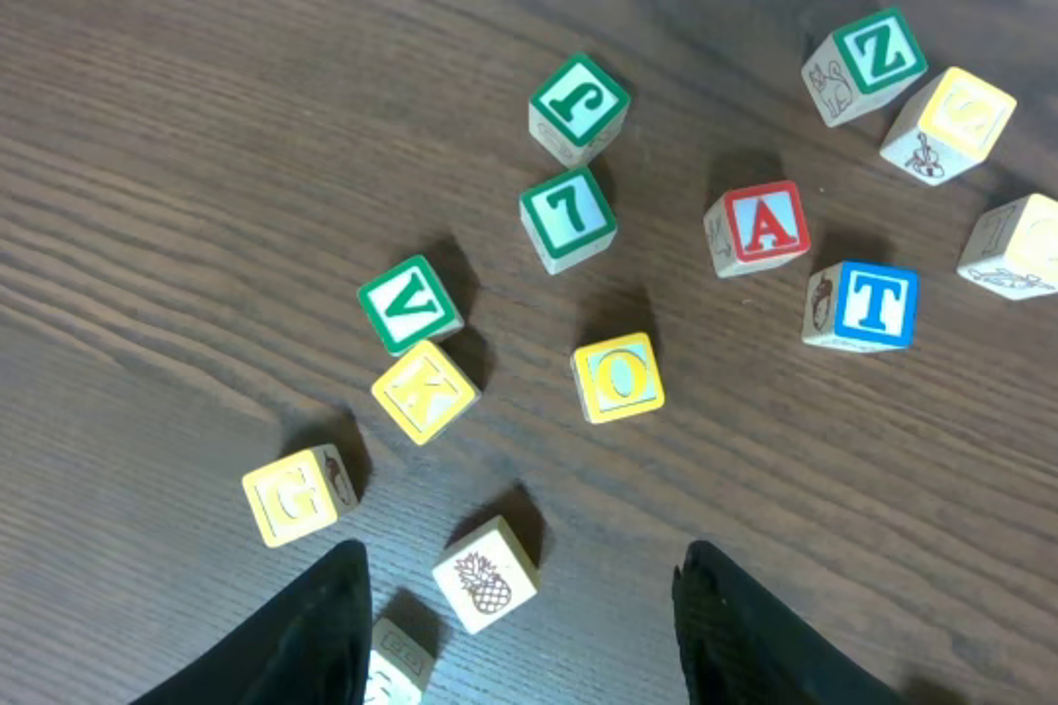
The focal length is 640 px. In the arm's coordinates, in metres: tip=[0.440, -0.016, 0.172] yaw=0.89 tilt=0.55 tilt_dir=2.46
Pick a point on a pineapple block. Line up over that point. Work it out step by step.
Pineapple block: at (484, 570)
Where the gripper would land: (514, 473)
Gap right in the picture ≈ -0.011 m
Gap up in the picture ≈ -0.034 m
Picture right, in the arm's axes = (cos(yaw), sin(yaw)) = (cos(0.89), sin(0.89)) = (0.629, 0.777)
Picture up, in the arm's axes = (-sin(yaw), cos(yaw)) = (-0.777, 0.629)
Move = gap right × picture right + gap up × picture up = -0.011 × (0.629, 0.777) + (-0.034) × (-0.777, 0.629) = (0.019, -0.030) m
Target = tip + move = (0.440, -0.016) + (0.019, -0.030) = (0.459, -0.046) m
Distance to move = √(0.019² + (-0.030)²) = 0.036 m
Lined up to begin with (within 0.02 m)? 0.036 ≥ 0.02, so no
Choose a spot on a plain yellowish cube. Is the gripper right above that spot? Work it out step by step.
Plain yellowish cube: at (302, 496)
Where the gripper would land: (514, 473)
Gap right in the picture ≈ -0.081 m
Gap up in the picture ≈ -0.008 m
Picture right, in the arm's axes = (cos(yaw), sin(yaw)) = (cos(0.89), sin(0.89)) = (0.629, 0.777)
Picture up, in the arm's axes = (-sin(yaw), cos(yaw)) = (-0.777, 0.629)
Move = gap right × picture right + gap up × picture up = -0.081 × (0.629, 0.777) + (-0.008) × (-0.777, 0.629) = (-0.045, -0.068) m
Target = tip + move = (0.440, -0.016) + (-0.045, -0.068) = (0.395, -0.084) m
Distance to move = √((-0.045)² + (-0.068)²) = 0.082 m
Lined up (within 0.02 m)? 0.082 ≥ 0.02, so no
